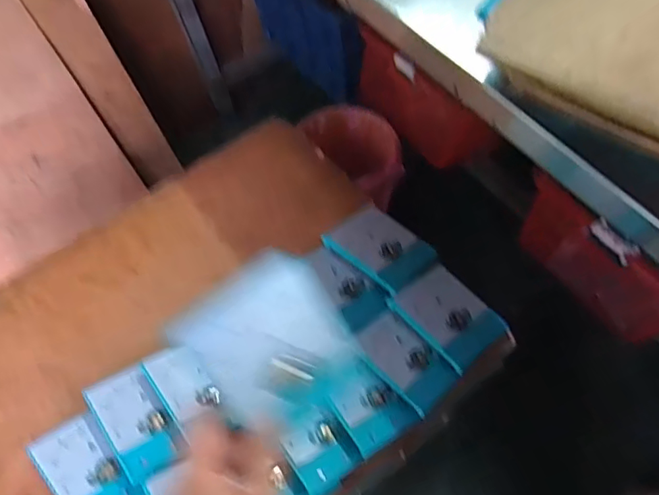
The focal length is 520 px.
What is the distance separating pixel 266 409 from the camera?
0.346 meters

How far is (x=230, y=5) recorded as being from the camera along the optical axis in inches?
48.18

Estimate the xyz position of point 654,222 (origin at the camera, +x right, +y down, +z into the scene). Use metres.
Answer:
(0.210, -0.016, 0.323)

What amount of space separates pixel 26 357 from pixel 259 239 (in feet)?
1.010

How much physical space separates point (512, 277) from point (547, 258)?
77 mm

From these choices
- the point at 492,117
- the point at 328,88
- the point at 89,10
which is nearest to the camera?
the point at 492,117

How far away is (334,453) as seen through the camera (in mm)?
509

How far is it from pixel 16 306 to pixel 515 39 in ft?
2.070

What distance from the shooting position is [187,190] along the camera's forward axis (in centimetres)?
72.5

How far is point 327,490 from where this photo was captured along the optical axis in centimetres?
49.5

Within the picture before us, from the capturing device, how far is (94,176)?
1.092 m

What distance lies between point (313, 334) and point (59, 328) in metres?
0.424

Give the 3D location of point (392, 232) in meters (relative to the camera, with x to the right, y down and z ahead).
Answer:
(0.080, -0.017, 0.650)

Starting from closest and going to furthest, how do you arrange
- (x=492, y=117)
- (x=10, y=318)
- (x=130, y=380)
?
(x=492, y=117)
(x=130, y=380)
(x=10, y=318)

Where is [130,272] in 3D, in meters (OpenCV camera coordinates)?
(-0.252, 0.034, 0.675)

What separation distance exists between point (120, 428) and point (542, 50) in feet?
1.676

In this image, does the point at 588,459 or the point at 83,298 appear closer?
the point at 83,298

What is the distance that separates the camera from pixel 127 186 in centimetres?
111.7

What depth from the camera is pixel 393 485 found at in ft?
3.057

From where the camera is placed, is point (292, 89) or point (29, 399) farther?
point (292, 89)

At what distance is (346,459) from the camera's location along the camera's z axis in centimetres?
50.6

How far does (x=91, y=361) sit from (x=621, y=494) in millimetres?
879

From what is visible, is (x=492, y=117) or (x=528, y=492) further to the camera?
(x=528, y=492)
